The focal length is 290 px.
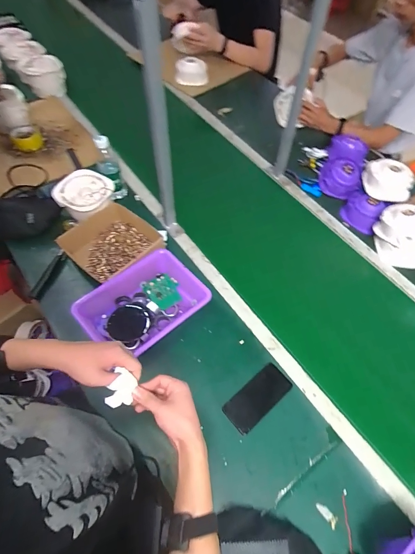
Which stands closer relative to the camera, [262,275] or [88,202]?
[88,202]

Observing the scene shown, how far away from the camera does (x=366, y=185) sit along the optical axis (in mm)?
894

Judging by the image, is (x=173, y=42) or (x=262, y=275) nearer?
(x=262, y=275)

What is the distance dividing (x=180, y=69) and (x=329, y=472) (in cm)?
144.9

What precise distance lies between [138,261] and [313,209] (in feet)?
1.958

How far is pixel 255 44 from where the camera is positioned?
1335mm

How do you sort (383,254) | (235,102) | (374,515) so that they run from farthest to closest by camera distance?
1. (235,102)
2. (383,254)
3. (374,515)

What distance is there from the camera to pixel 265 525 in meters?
0.492

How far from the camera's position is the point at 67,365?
42.3cm

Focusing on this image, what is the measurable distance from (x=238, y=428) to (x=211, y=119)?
110.2 cm

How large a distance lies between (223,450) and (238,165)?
987 mm

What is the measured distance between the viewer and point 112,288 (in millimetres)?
736

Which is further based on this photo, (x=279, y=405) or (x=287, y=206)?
(x=287, y=206)

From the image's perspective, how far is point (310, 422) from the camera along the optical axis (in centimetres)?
60.7

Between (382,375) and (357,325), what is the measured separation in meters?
0.135

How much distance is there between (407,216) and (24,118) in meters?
1.268

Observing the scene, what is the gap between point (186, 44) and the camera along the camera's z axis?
1288 millimetres

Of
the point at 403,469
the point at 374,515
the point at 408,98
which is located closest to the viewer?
the point at 374,515

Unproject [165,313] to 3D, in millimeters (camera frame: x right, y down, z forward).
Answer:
(-101, 92, 731)

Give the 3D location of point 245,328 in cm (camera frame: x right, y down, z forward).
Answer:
(10.0, 13.2, 73.4)

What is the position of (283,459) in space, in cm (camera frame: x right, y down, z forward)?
(15.9, 37.7, 57.1)

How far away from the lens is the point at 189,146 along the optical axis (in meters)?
1.224

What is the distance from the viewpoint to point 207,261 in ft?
2.737
